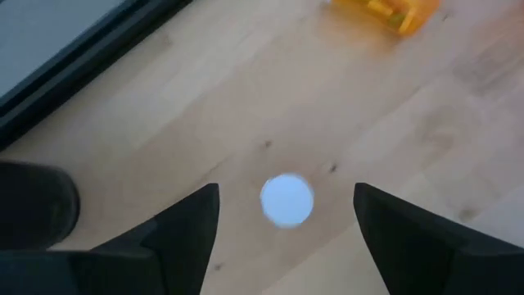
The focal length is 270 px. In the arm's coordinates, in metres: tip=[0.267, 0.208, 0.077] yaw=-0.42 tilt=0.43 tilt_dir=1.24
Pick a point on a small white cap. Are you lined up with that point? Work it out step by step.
Small white cap: at (286, 199)
Where the gripper would land: (286, 191)
Gap right in the image: about -0.001 m
Gap up in the image: about -0.004 m
Image right, in the arm's axes = (cos(yaw), sin(yaw)) = (cos(-0.42), sin(-0.42)) = (0.913, -0.408)
Image up, in the arm's axes = (-sin(yaw), cos(yaw)) = (0.408, 0.913)
Move = gap right * image right + gap up * image up = -0.001 * (0.913, -0.408) + (-0.004) * (0.408, 0.913) = (-0.003, -0.003) m
Target = tip + move = (0.267, 0.208) + (-0.003, -0.003) = (0.264, 0.205) m
Distance to move = sqrt((-0.003)^2 + (-0.003)^2) = 0.004 m
Lined up (within 0.02 m)? 0.004 < 0.02, so yes
